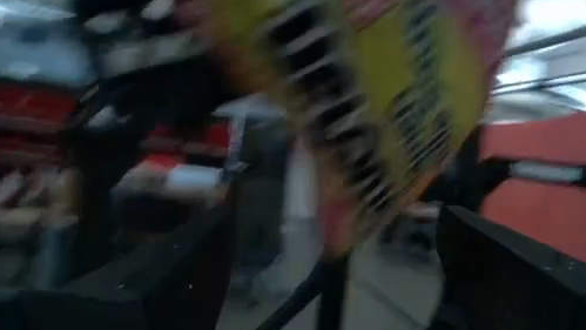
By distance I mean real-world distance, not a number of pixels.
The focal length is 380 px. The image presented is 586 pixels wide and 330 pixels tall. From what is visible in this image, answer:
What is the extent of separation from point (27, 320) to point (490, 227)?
0.279 feet

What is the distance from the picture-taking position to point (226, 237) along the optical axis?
0.092 metres

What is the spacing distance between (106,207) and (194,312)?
474 mm

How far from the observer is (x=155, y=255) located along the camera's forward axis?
0.072m

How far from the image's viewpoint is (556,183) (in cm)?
63.7

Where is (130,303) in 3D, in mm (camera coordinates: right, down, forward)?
(-24, 21, 58)

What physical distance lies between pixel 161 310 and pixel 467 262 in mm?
68

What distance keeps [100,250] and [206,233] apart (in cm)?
48.1

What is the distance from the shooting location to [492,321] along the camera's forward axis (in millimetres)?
80

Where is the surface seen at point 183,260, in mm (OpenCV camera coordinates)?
(-21, 18, 73)

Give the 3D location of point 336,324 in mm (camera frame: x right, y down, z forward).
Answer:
(74, 269, 642)

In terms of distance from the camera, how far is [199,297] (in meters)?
0.079

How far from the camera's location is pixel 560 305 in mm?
61

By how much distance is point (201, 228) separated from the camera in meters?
0.088

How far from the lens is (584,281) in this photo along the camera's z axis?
0.061 meters

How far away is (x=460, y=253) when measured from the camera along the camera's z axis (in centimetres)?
9.2
